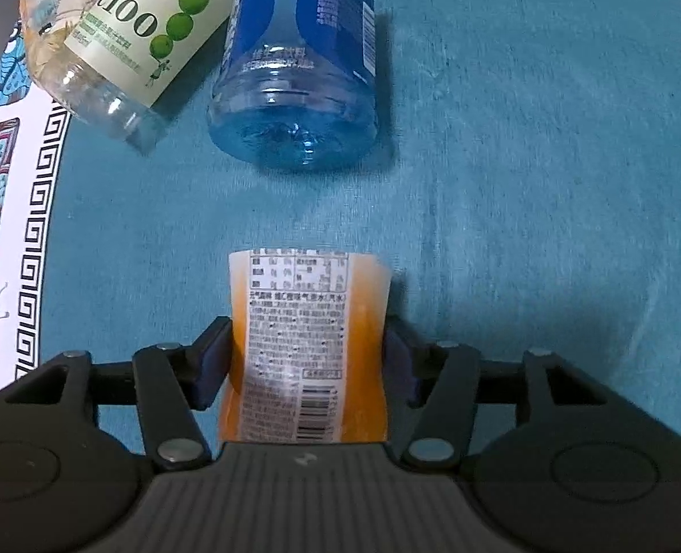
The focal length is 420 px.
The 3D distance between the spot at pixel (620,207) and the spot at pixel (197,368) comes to 17.5 cm.
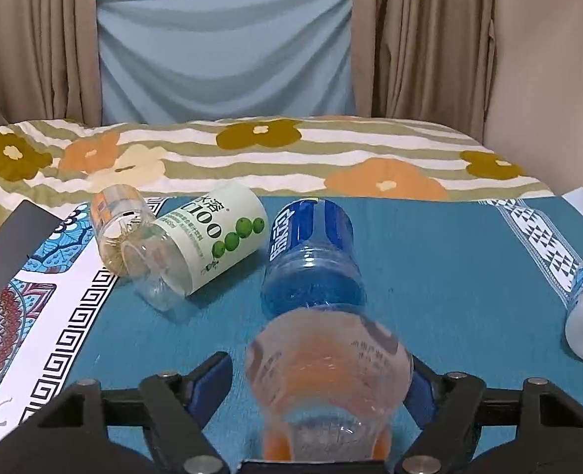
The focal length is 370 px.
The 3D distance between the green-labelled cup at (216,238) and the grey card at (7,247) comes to 52.6 cm.
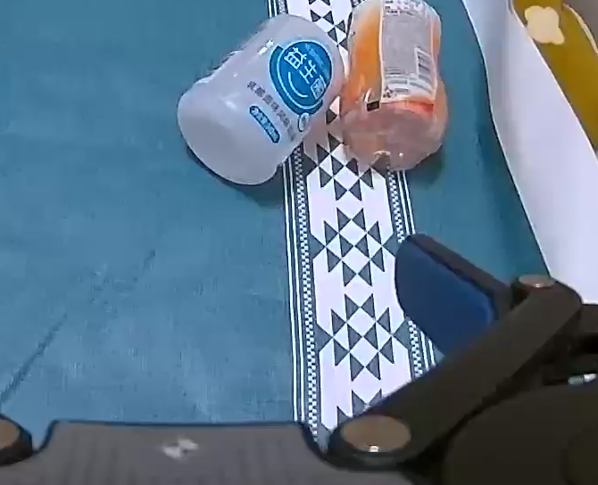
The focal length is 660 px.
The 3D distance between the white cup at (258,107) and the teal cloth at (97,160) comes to 9.8 cm.
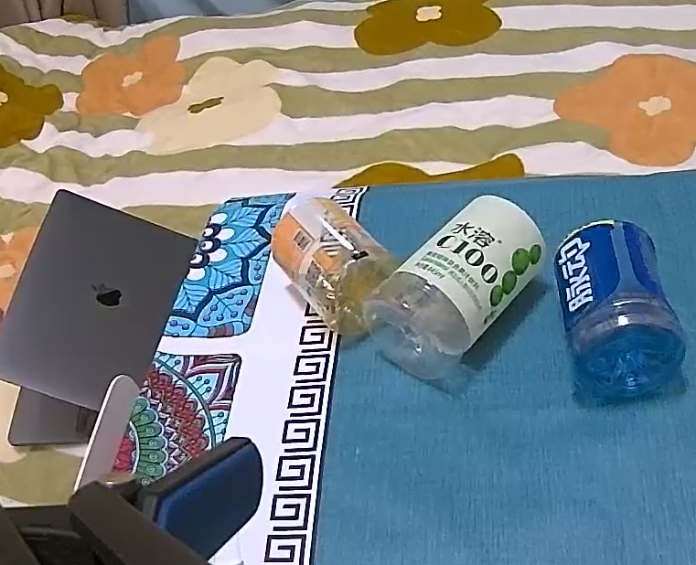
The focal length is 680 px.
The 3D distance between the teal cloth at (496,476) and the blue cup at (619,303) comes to 11.2 cm.
